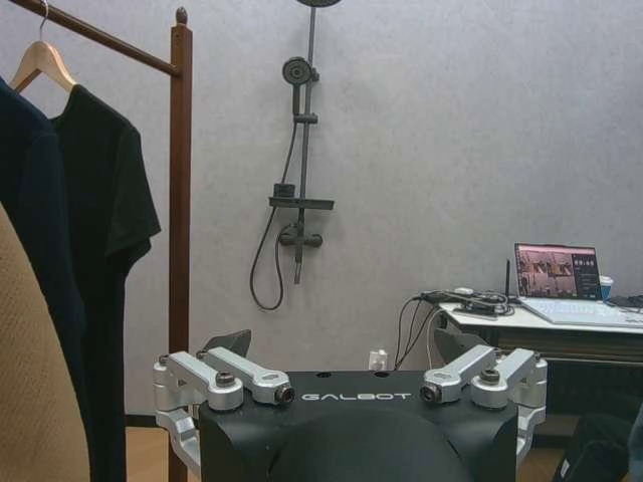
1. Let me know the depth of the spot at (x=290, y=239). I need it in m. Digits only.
1.75
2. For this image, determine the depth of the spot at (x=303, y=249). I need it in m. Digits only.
1.82
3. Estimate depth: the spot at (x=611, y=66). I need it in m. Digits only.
1.74
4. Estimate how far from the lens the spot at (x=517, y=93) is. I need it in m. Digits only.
1.75
